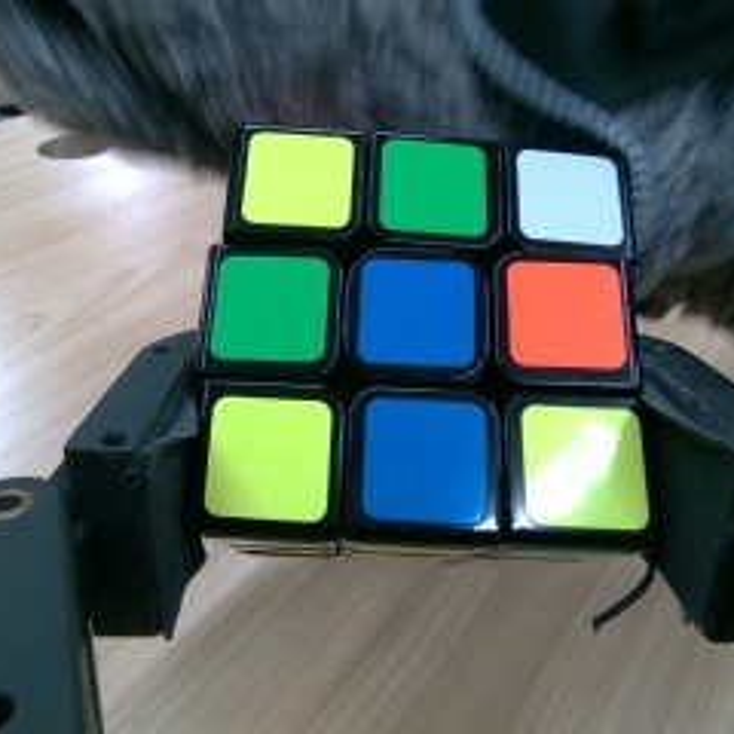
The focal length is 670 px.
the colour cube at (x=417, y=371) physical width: 5.7 centimeters
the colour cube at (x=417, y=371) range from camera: 8.6 centimeters
